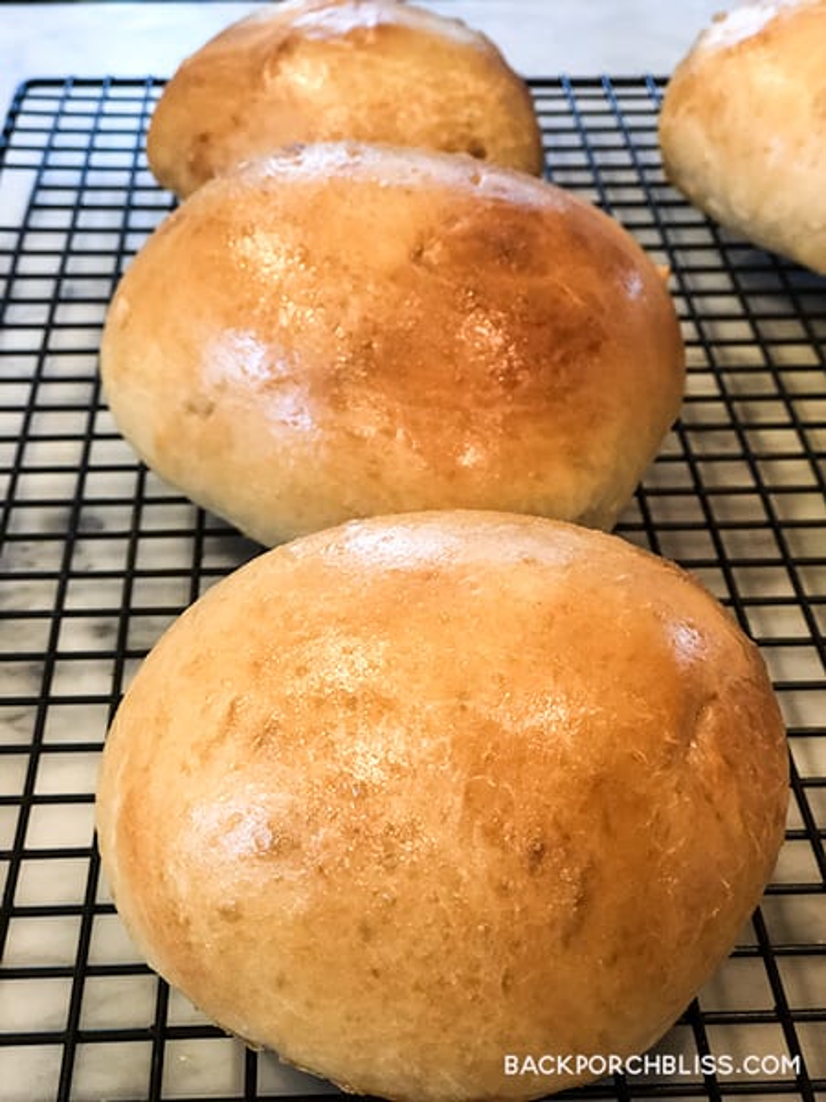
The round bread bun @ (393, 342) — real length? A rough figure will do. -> 5 in
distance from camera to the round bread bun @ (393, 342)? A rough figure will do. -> 15 in
